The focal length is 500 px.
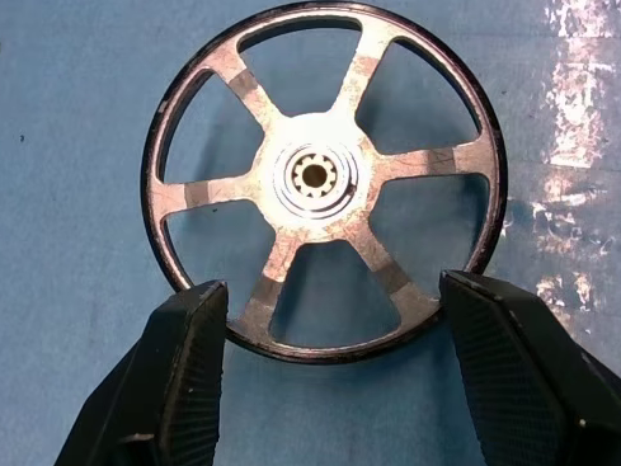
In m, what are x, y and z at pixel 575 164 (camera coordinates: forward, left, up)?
(0.128, -0.067, 0.017)

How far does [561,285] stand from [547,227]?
0.014 meters

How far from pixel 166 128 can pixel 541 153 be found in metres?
0.096

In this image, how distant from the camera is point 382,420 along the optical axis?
5.06 inches

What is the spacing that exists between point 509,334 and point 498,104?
0.082 metres

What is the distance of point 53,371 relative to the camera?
0.166 meters

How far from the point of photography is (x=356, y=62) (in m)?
0.119

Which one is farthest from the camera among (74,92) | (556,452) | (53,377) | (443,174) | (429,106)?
(74,92)

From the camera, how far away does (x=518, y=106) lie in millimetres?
136

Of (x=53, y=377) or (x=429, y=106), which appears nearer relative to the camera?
(x=429, y=106)

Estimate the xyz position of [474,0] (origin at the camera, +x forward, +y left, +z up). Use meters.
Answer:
(0.147, -0.048, 0.069)

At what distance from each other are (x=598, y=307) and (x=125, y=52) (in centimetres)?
17.8

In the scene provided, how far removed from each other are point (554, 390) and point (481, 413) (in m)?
0.029

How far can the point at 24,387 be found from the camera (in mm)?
170

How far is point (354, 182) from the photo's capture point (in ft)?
0.382

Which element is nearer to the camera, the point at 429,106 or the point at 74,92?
the point at 429,106

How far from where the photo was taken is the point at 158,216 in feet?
0.402

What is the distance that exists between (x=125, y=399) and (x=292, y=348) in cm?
5.8

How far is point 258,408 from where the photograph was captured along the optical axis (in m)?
0.138

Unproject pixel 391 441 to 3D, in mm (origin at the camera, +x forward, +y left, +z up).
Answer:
(127, -21, -53)

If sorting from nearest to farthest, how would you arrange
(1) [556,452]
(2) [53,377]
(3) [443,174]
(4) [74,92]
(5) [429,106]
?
(1) [556,452]
(3) [443,174]
(5) [429,106]
(2) [53,377]
(4) [74,92]

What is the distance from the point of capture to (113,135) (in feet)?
0.588

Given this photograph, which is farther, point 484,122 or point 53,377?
point 53,377
